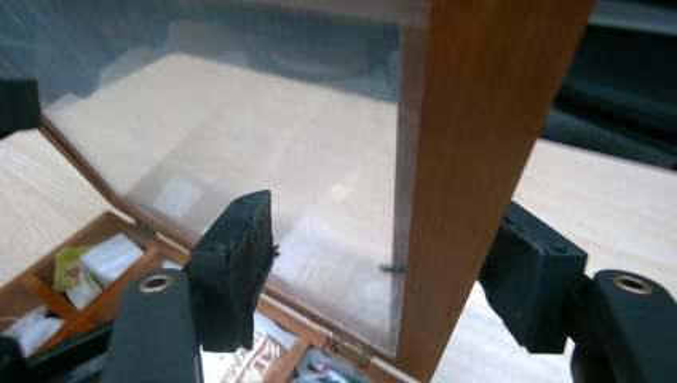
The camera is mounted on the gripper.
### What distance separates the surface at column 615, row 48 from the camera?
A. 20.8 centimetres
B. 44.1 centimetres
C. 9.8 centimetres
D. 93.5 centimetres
D

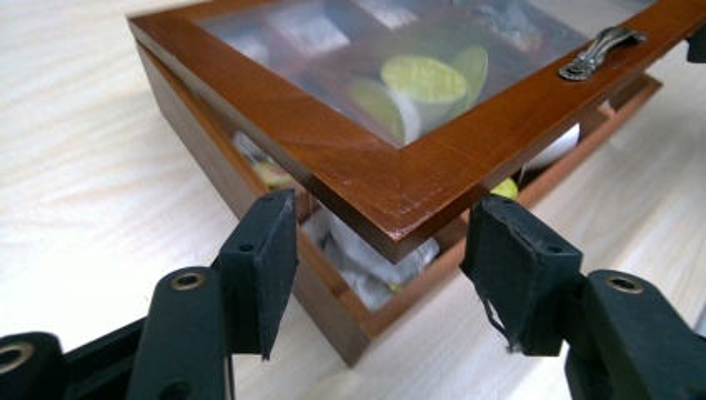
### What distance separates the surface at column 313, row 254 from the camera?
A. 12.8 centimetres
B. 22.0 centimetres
A

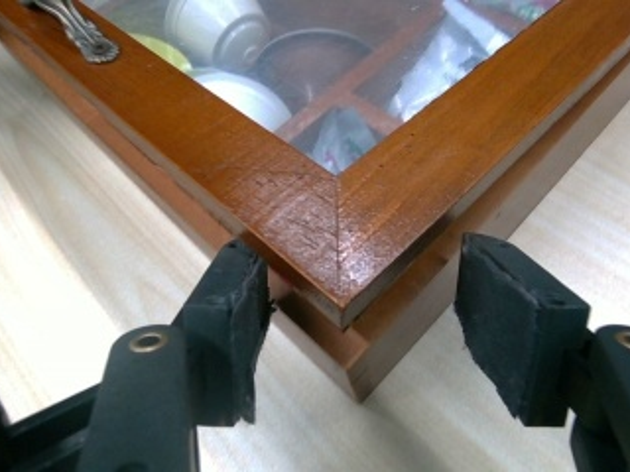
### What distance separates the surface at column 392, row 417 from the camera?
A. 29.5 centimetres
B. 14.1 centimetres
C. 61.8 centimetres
B

